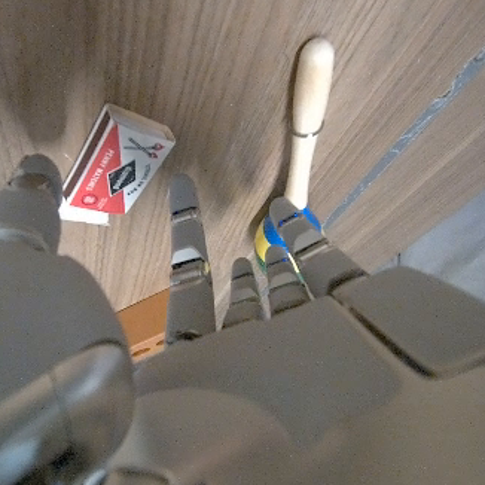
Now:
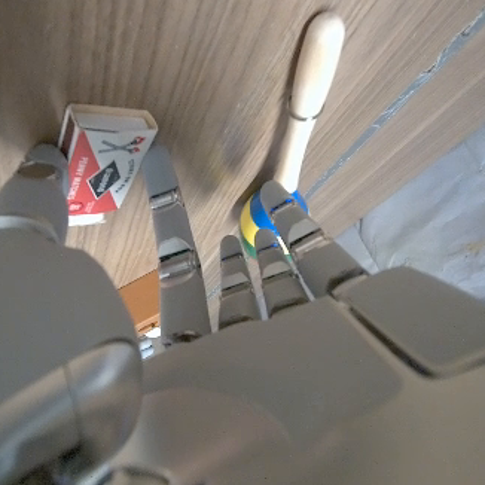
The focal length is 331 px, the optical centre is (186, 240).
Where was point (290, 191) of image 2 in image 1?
[300, 207]
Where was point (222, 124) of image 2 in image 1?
[228, 140]
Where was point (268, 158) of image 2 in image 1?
[279, 177]
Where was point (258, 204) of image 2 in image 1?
[268, 220]
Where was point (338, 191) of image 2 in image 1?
[364, 219]
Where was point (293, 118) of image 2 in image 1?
[295, 135]
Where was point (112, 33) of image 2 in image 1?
[120, 56]
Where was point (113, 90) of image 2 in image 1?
[124, 104]
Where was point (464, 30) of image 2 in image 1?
[477, 56]
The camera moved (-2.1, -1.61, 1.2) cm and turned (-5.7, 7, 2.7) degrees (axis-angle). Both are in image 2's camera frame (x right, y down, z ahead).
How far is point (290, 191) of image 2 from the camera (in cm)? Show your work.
Match in image 1: (300, 207)
Lens distortion: small
With the camera's turn undone = (300, 207) rotated by (5.7, -7, -2.7) degrees = (255, 171)
Parallax in x = 255 - 290 = -35 px
Pixels from centre = 255 - 186 = 69 px
Depth = (focal length * move right - pixels from centre * move ahead) / parallax = (331 * (-2.1) - 69 * 1.2) / (-35) = (-695.1 - 82.8) / (-35) = -777.9 / (-35) = 22.2 cm
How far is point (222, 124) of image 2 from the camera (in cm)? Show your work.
Match in image 1: (228, 140)
Lens distortion: small, but non-square pixels can throw off triangulation
Depth by eye: about 17.7 cm
